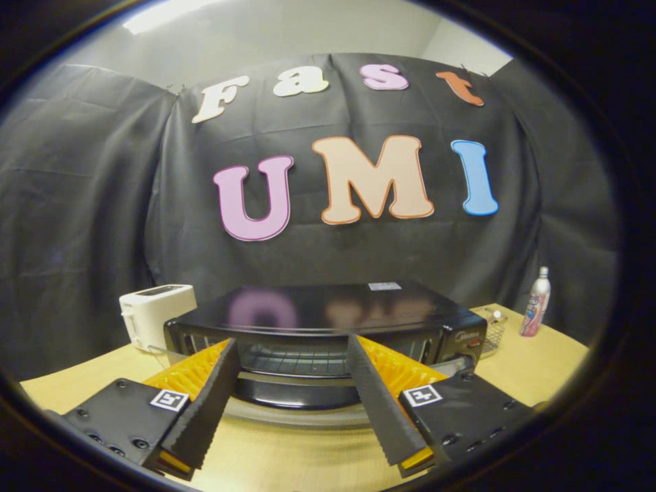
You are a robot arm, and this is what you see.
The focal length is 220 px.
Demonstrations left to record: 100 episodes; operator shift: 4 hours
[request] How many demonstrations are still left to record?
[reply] There are 100 episodes left to record.
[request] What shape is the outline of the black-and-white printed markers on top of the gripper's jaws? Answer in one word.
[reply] Square
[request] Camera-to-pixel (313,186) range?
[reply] Close to 66 cm.
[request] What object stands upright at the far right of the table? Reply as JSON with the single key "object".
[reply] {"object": "bottle"}
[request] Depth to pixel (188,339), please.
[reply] Its depth is about 17 cm.
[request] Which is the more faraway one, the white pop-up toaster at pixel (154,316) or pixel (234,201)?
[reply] My answer is pixel (234,201).
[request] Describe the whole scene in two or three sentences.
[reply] A fisheye view shows two gripper jaws with black and orange fingers in front of a black toaster oven on a light wooden table. A white toaster stands to the left, and a wire basket and a bottle are to the right. Behind them hangs a black curtain with large colourful letters reading "Fast UMI".
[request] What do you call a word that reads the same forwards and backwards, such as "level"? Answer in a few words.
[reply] A palindrome
